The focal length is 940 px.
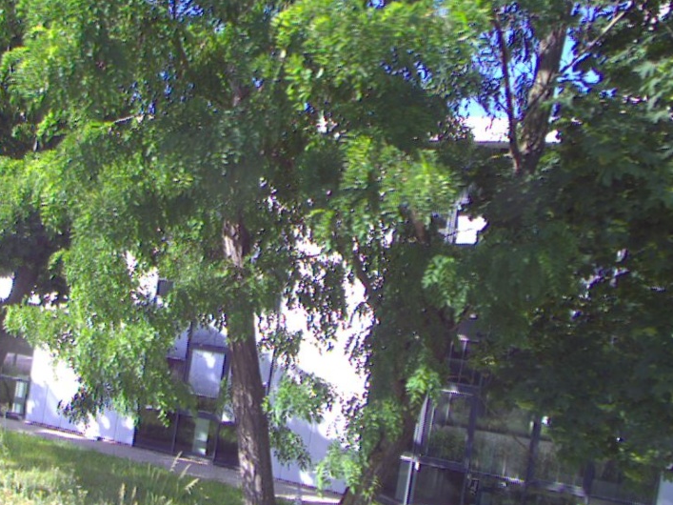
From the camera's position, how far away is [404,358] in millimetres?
7216

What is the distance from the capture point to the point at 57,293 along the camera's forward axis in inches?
403

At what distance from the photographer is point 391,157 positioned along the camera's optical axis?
4813 mm

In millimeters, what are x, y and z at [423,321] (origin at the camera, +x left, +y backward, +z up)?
(-645, -7587, -523)

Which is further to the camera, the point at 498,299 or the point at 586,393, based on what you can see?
the point at 586,393

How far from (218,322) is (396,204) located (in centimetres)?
358

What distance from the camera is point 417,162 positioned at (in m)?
5.01

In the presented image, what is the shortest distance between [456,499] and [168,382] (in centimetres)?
1828

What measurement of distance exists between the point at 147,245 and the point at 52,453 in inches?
561

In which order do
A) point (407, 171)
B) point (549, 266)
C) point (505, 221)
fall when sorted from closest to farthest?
1. point (407, 171)
2. point (549, 266)
3. point (505, 221)

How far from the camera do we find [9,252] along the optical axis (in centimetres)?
982

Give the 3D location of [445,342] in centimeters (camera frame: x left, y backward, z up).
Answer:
(-80, -748, -67)

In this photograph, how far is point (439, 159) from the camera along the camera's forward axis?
18.0 ft

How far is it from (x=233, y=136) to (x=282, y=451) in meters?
5.30

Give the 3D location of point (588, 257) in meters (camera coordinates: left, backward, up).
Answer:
(-1.66, -6.90, -0.06)

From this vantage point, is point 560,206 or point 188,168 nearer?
point 188,168

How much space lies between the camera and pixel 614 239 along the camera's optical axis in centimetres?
591

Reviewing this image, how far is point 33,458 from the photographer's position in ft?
58.7

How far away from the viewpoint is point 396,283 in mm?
7750

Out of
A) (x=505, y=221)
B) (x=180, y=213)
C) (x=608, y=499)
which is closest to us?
(x=180, y=213)

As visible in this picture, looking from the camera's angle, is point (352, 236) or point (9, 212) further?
point (9, 212)

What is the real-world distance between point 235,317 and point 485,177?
2208mm

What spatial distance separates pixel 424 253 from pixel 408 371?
34.5 inches
